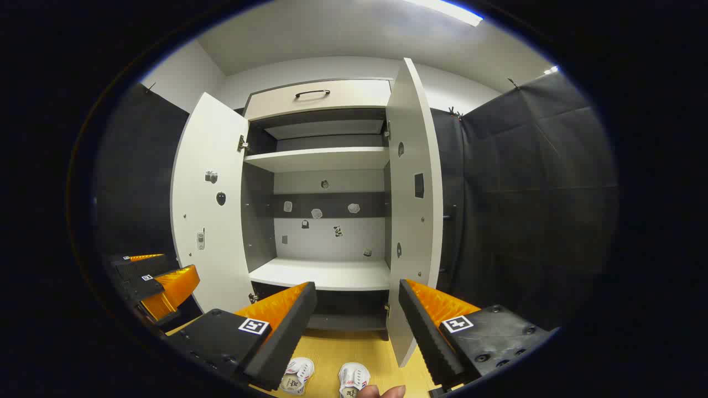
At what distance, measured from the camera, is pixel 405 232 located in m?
0.340

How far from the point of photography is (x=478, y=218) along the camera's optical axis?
90.6 cm

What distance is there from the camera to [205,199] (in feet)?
0.999

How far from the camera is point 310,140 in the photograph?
75.1 centimetres

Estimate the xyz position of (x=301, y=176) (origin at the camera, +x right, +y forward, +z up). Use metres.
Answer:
(-0.246, 0.771, 0.140)

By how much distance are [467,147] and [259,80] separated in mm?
1784

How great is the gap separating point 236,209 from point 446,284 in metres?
1.307

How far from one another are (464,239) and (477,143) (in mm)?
732

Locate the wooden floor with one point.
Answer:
(354, 345)

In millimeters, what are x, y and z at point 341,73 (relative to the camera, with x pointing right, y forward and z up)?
(-115, 1088, 1203)

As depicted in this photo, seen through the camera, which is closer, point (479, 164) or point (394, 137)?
point (394, 137)

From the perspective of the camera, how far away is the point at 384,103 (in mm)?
472

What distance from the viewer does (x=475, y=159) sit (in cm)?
94.2

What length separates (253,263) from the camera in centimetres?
52.7

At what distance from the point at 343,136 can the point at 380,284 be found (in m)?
0.693

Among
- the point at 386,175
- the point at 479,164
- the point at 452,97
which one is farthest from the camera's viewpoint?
the point at 452,97

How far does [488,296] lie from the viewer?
691mm

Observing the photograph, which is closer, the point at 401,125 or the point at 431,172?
the point at 431,172
